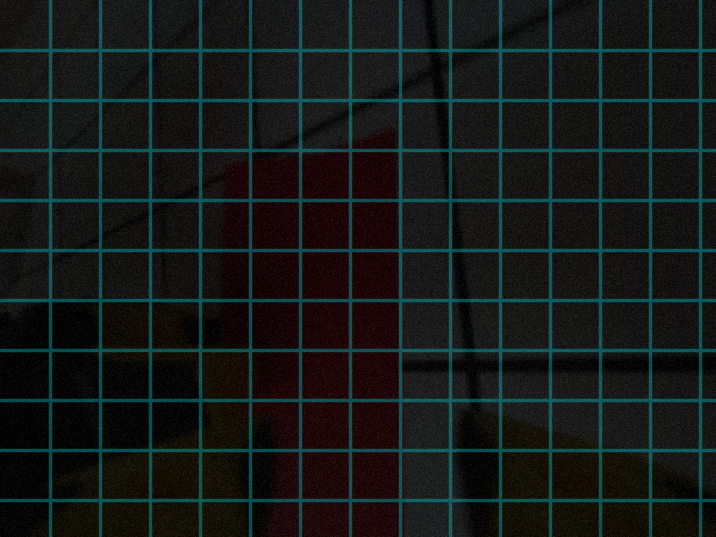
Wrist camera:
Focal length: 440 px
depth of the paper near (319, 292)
It's about 0.185 metres away.
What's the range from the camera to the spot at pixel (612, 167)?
0.115 metres from the camera.
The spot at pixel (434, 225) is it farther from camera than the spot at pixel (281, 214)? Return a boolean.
false
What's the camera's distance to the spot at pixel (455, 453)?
Depth: 0.142 metres.
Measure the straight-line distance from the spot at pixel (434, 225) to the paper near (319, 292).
roughly 0.060 metres
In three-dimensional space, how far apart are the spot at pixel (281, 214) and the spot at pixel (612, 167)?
That's roughly 0.133 metres.
